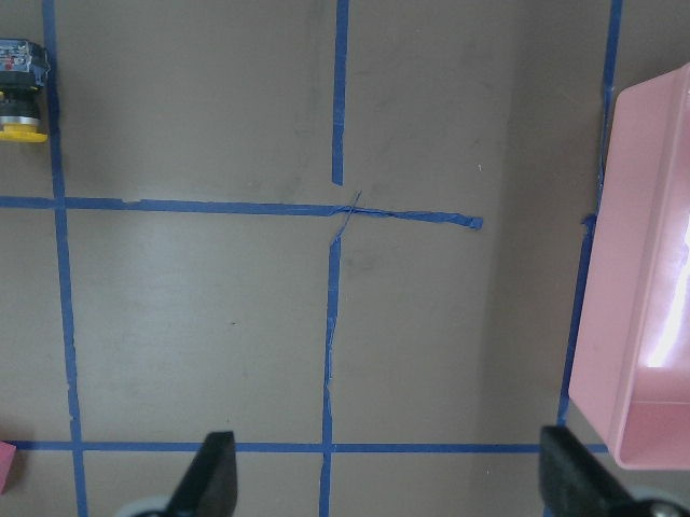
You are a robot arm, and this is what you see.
Depth of point 304,130 from the viewer?
Options: 68.3 centimeters | 43.4 centimeters
=> 43.4 centimeters
Farther one, point 242,455 or point 643,461?
Options: point 643,461 | point 242,455
=> point 242,455
distance from camera to point 466,83?
Options: 43.3 centimeters | 15.3 centimeters | 25.8 centimeters
=> 43.3 centimeters
Determine whether point 480,319 is positioned at a distance of less than 73 centimeters from the camera.
Options: No | Yes
=> Yes
Estimate depth: point 191,167.
Options: 85.4 centimeters | 43.6 centimeters | 167.5 centimeters
=> 43.6 centimeters
How far would I have to move to get from point 466,83 to point 643,461 in a straight line?
Options: 15.7 centimeters | 3.3 centimeters | 7.2 centimeters | 34.6 centimeters
=> 34.6 centimeters
So how far away from us is point 136,491 in this picture?
Options: 49.6 centimeters | 83.8 centimeters
=> 49.6 centimeters
